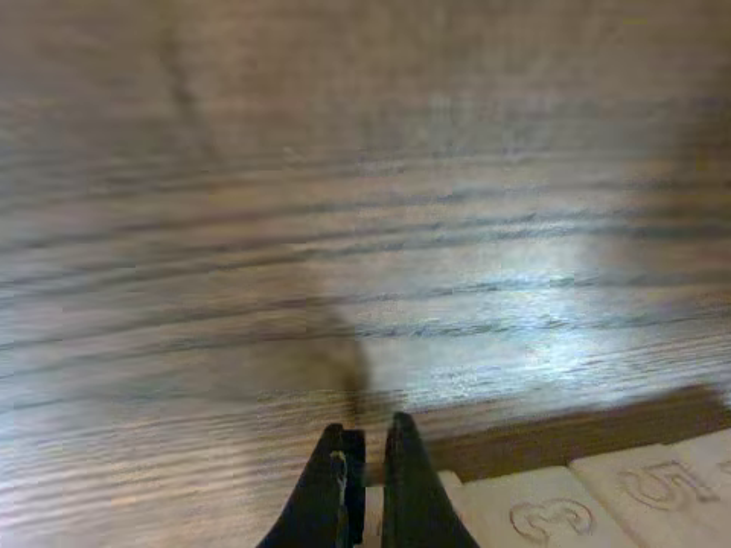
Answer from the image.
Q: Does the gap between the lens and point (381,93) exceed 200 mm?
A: no
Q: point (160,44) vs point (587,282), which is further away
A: point (587,282)
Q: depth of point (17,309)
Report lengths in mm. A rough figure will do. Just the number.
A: 80
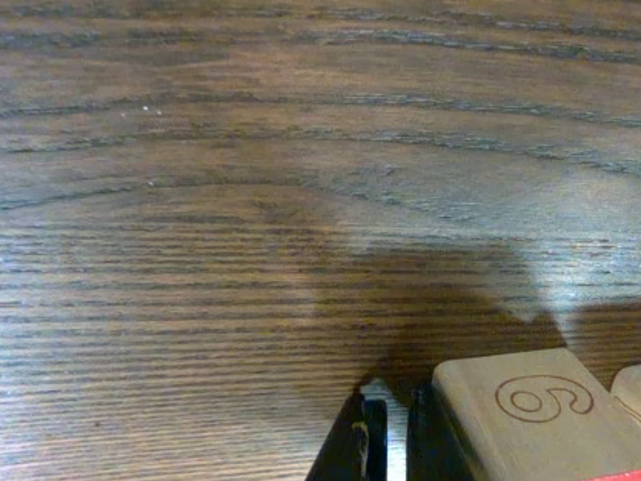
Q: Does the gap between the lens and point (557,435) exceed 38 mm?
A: yes
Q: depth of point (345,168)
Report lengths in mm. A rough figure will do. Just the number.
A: 76
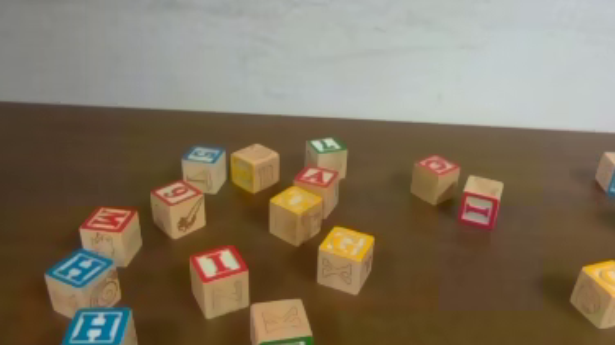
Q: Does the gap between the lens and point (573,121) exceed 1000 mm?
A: no
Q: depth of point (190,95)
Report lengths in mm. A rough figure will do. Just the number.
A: 623
